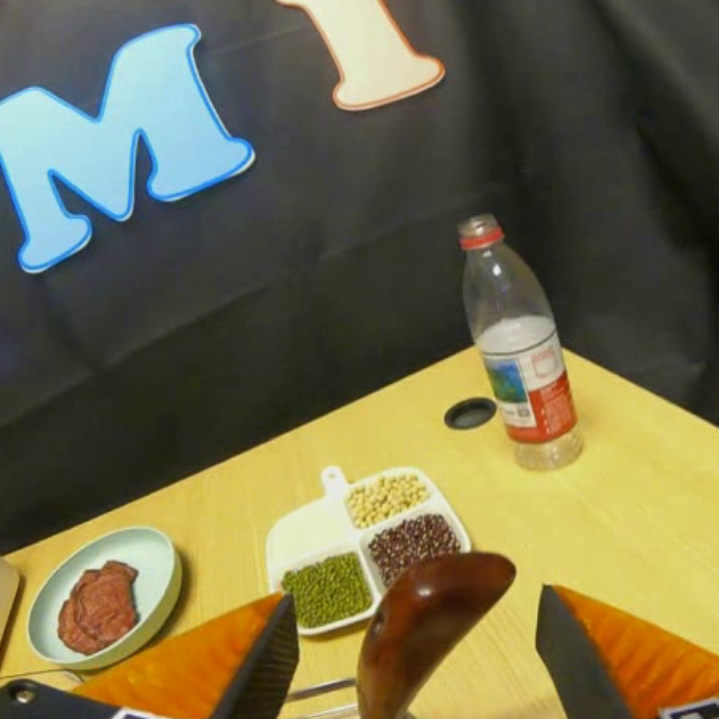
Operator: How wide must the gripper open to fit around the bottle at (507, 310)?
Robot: The physical width of the bottle at (507, 310) comes out to 0.057 m.
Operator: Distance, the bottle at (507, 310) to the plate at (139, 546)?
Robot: Between the bottle at (507, 310) and the plate at (139, 546), the distance is 0.450 m.
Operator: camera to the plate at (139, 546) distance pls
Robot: From the lens, the plate at (139, 546) is about 0.467 m away.
